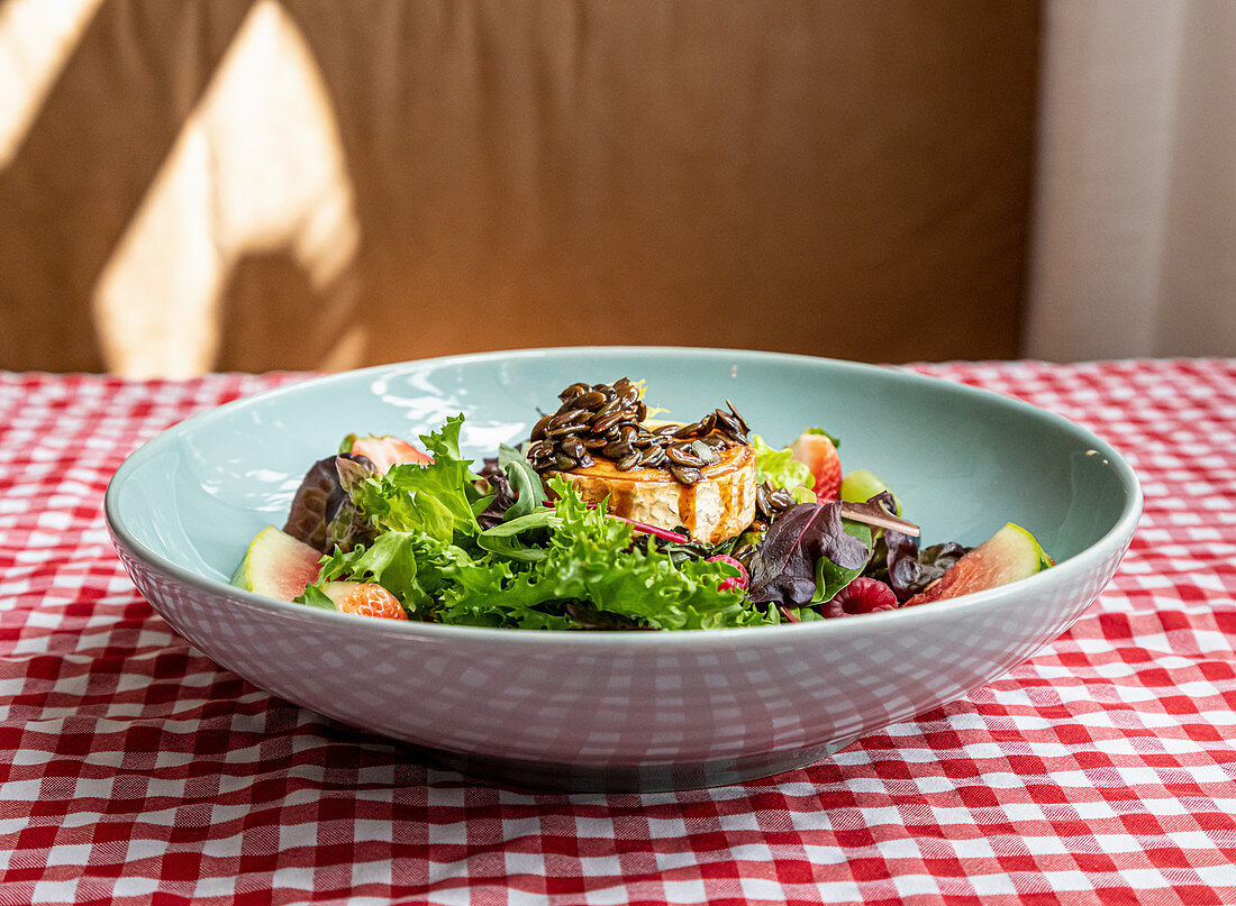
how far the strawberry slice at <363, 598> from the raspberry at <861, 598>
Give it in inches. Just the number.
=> 5.6
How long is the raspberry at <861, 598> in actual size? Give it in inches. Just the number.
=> 0.8
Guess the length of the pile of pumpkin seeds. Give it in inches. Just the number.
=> 2.6
